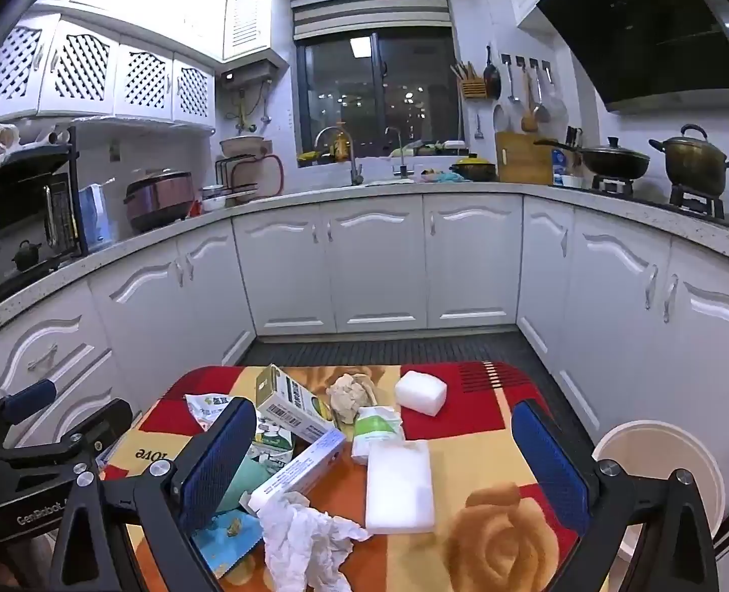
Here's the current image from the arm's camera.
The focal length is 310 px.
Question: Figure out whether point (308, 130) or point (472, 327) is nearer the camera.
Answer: Point (472, 327).

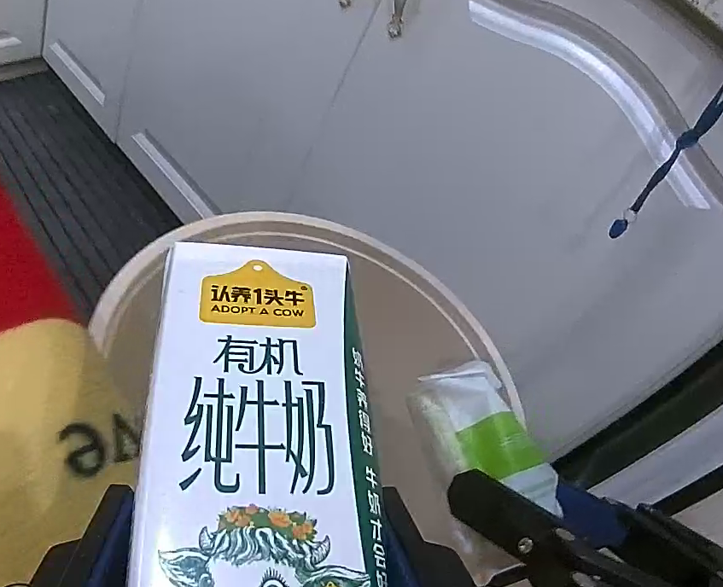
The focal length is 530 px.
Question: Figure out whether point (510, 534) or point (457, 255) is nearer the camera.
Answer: Point (510, 534).

